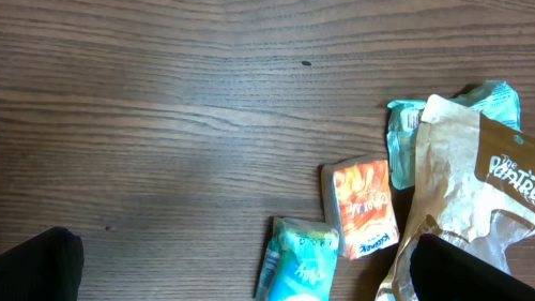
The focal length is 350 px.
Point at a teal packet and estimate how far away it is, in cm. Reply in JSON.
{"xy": [301, 255], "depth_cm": 25.8}
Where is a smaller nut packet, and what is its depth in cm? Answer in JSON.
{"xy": [355, 189], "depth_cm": 27.7}
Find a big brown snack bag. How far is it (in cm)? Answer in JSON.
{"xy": [501, 193], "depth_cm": 25.7}
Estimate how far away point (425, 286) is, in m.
0.089
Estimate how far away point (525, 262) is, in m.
0.353
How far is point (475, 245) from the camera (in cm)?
25.9
